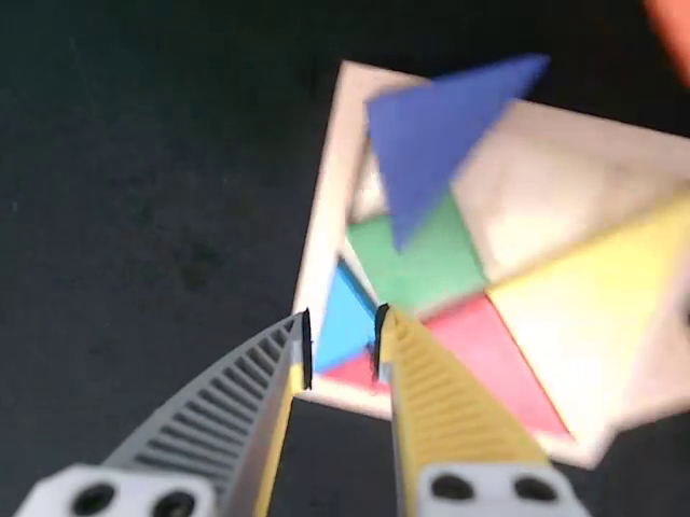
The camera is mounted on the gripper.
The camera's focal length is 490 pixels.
1. Say which is nearer to the lens: pixel (230, 422) or pixel (528, 254).
Pixel (230, 422).
2. Is pixel (196, 455) farther from the camera than pixel (422, 203), or is it the other way around?
Pixel (422, 203).
3. Give me the depth of pixel (175, 450). Write numbers in words.
Eight centimetres.
4. Along the viewing direction, how far away is pixel (514, 365)? Write numbers in words.
Seventeen centimetres.
5. Say how far pixel (230, 422) is from pixel (422, 203). Write numbers in words.
Nine centimetres.
6. What distance is pixel (604, 373) from the camera at? Write numbers in words.
Seventeen centimetres.
7. Distance between pixel (196, 455) and pixel (604, 373) please
Write numbers in words.
Fifteen centimetres.
